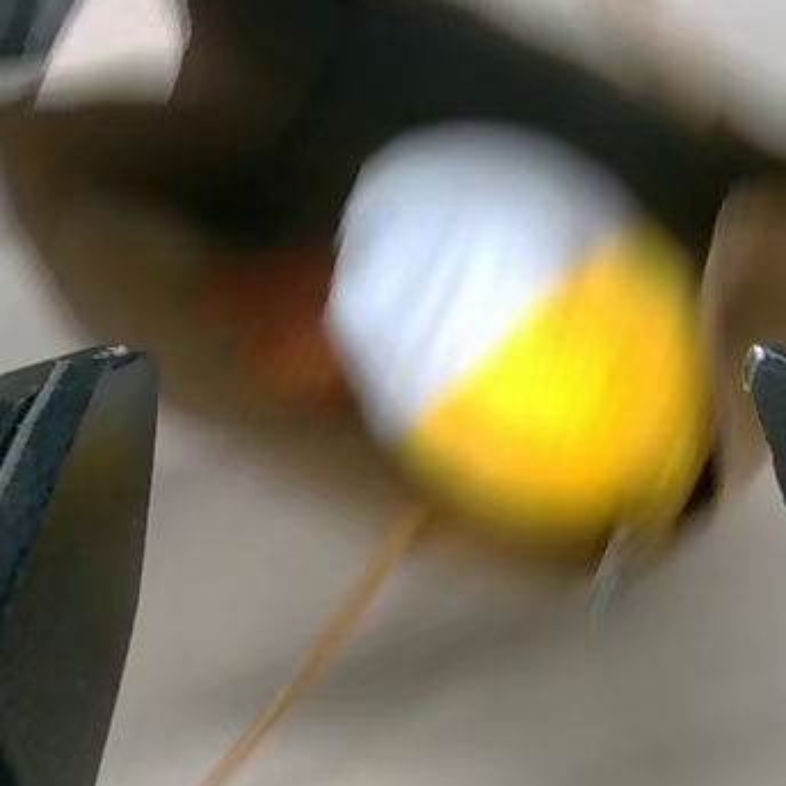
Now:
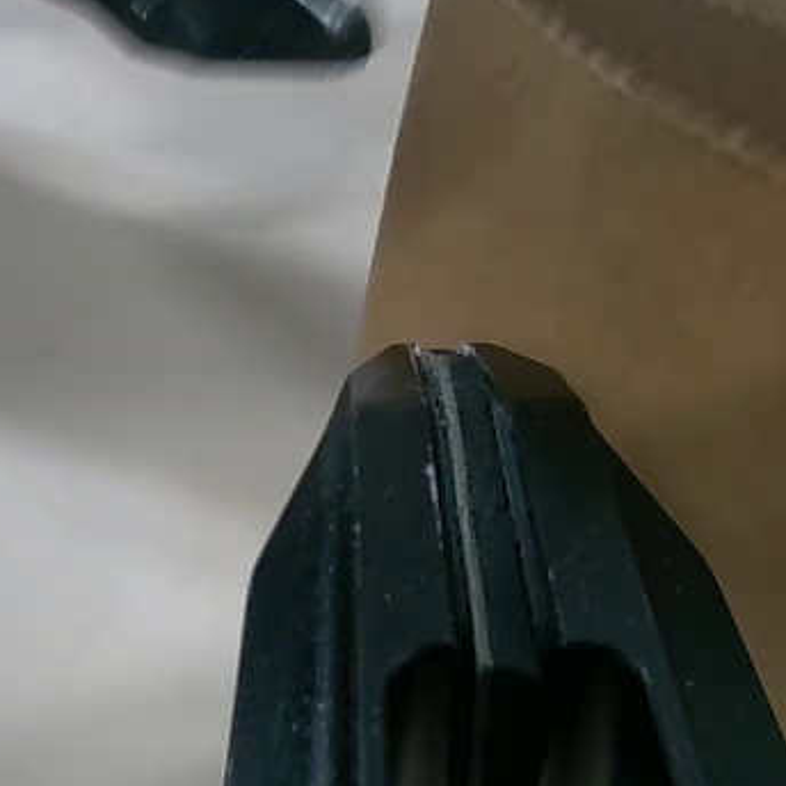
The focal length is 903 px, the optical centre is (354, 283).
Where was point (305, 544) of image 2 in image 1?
on the gripper
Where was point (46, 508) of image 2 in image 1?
out of view
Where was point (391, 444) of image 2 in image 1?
on the gripper
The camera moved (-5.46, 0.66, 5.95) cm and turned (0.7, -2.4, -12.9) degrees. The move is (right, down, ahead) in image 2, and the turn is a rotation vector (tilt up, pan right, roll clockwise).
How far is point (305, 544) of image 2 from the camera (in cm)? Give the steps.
Match in image 1: it moves with the camera, so can't triangulate
Estimated depth ~ 6.5 cm
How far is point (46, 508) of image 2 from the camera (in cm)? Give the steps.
Match in image 1: out of view, so can't triangulate
Estimated depth ~ 17.7 cm
